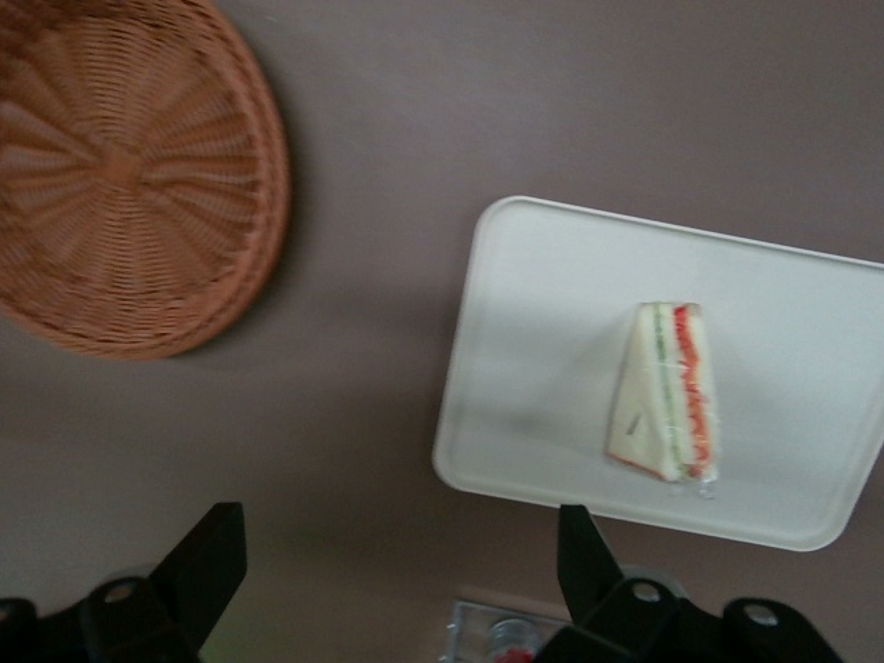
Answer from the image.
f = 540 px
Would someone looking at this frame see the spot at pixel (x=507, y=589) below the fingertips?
yes
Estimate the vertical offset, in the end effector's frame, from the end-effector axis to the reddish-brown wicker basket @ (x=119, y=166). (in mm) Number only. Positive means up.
144
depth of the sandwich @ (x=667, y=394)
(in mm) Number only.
387
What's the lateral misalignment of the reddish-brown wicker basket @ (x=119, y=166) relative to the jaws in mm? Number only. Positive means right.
-247
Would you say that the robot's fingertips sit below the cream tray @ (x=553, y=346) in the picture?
yes
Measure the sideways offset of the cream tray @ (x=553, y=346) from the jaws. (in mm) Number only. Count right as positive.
105
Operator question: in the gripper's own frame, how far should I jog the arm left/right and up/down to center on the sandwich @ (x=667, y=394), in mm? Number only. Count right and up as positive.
174, -25
